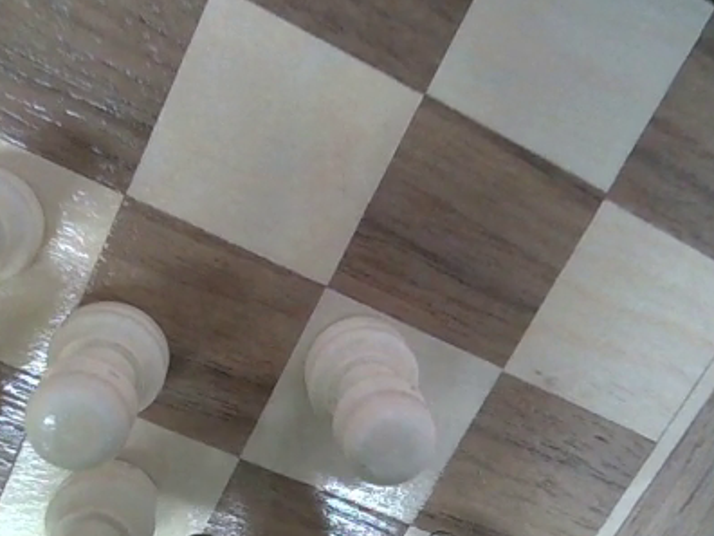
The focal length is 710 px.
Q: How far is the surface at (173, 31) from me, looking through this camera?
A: Estimated at 9.2 centimeters.
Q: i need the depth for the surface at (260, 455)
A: Close to 10.6 centimeters.
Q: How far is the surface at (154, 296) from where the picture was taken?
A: Maybe 9.9 centimeters.
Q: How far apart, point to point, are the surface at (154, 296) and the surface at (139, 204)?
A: 1.3 centimeters
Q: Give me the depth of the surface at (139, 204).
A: Maybe 9.5 centimeters.
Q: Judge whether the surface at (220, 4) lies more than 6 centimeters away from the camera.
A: yes
